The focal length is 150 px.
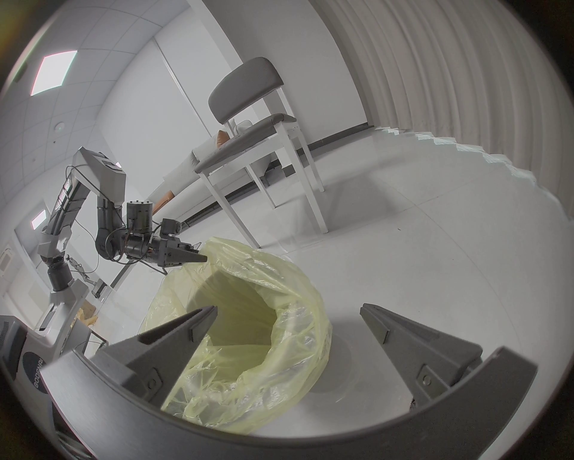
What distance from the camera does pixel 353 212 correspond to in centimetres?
61.3

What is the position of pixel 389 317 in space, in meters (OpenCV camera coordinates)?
(0.055, 0.045, 0.066)

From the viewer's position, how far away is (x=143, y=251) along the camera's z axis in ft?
0.793

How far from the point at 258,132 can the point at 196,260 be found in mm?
364

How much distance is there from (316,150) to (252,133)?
173.6 cm

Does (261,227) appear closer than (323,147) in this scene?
Yes

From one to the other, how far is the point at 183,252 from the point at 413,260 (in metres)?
0.535

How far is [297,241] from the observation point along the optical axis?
0.639 metres

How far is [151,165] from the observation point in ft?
6.447

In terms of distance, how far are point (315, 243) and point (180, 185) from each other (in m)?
2.167

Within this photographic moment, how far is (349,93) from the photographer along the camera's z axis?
145.8 centimetres

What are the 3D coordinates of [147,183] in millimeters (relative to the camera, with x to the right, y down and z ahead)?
(-2517, -856, 2133)

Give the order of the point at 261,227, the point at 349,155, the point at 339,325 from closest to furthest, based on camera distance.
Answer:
the point at 339,325 < the point at 261,227 < the point at 349,155

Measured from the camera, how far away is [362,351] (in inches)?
10.00

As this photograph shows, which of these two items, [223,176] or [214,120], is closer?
[223,176]

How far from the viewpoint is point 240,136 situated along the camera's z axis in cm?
39.4

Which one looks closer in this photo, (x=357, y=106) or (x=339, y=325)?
(x=339, y=325)

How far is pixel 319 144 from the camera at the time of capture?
190.2cm

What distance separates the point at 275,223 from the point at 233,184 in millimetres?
849

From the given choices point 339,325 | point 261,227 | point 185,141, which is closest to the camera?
point 339,325

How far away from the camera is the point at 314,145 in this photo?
1.913 meters

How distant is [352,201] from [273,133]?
17.91 inches

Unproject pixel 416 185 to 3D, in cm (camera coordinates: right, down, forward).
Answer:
(56.5, -19.8, 53.7)
